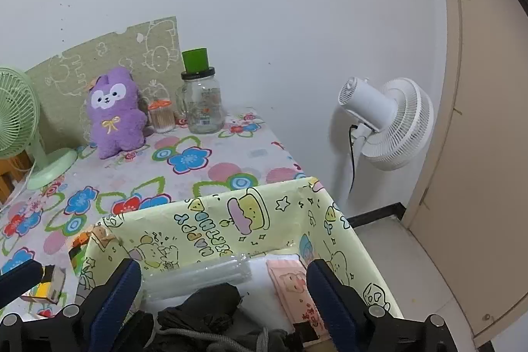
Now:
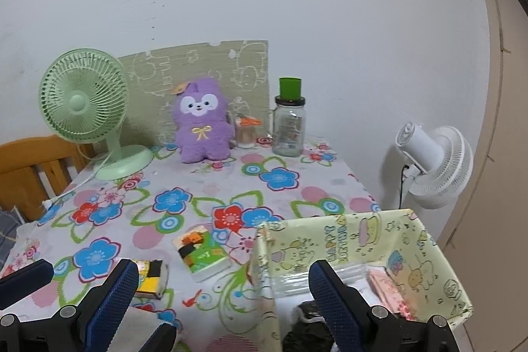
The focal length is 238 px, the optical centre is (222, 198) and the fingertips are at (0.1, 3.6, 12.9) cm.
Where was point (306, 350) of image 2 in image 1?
out of view
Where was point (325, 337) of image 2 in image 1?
out of view
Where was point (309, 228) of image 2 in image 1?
[153, 219]
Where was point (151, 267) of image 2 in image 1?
[45, 272]
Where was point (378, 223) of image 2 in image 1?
[258, 203]
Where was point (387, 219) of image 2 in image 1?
[275, 195]
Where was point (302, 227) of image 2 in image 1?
[144, 219]
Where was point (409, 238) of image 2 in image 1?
[315, 217]
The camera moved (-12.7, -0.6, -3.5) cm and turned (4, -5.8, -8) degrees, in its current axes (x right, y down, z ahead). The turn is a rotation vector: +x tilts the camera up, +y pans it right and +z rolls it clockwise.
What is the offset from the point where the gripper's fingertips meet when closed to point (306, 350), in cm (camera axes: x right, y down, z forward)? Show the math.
In image 1: out of view, so can't triangulate
Depth ≈ 17.1 cm
Right of the camera ≈ 7.5 cm
Down from the camera ≈ 13.6 cm
Offset = (right, down, depth) - fingertips = (7.5, 13.6, 17.1) - (0.1, 3.6, 12.9) = (7.4, 10.0, 4.2) cm
Between the fingers? no
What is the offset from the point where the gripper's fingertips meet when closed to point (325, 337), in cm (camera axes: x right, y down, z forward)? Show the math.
In image 1: out of view, so can't triangulate
Depth ≈ 17.5 cm
Right of the camera ≈ 9.3 cm
Down from the camera ≈ 12.7 cm
Offset = (right, down, depth) - fingertips = (9.3, 12.7, 17.5) - (0.1, 3.6, 12.9) = (9.2, 9.1, 4.6) cm
Between the fingers? no
